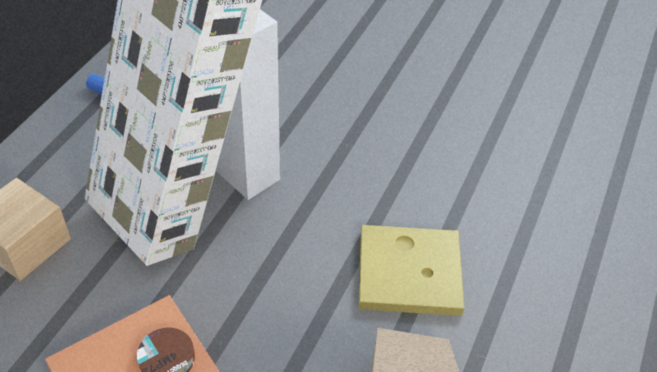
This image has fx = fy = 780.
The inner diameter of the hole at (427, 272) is 9 millimetres.
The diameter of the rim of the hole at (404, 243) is 14 millimetres.
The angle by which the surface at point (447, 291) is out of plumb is 90 deg.
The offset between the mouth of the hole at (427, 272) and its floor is 4 millimetres.
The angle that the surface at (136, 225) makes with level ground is 69 deg.
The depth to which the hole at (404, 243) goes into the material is 3 millimetres.
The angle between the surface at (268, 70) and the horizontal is 90 deg.
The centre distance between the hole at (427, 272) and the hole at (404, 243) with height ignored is 30 millimetres.
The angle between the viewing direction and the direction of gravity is 41 deg.
